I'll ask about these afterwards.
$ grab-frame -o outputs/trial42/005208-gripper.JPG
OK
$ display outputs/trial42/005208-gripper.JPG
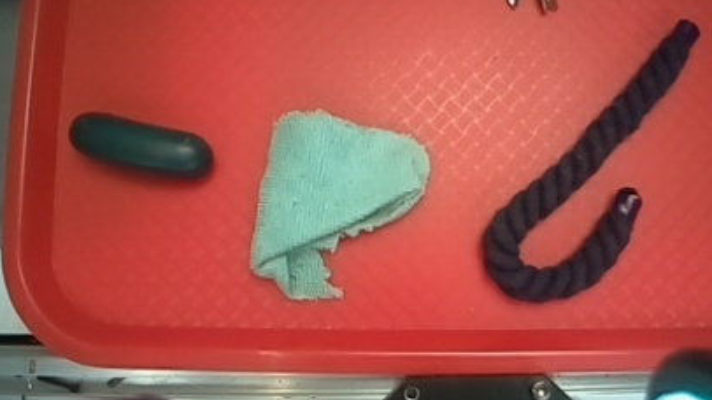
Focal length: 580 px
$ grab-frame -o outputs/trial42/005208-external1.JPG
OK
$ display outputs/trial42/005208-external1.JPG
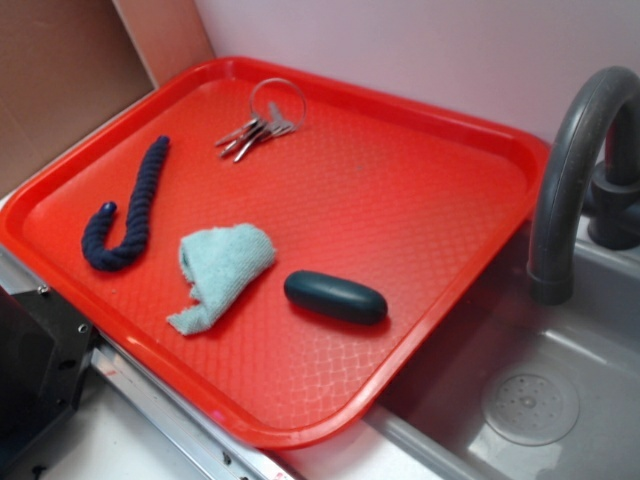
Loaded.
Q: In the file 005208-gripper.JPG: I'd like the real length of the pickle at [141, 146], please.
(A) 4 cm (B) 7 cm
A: B
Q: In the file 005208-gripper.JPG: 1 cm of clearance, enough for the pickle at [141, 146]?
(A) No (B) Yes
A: A
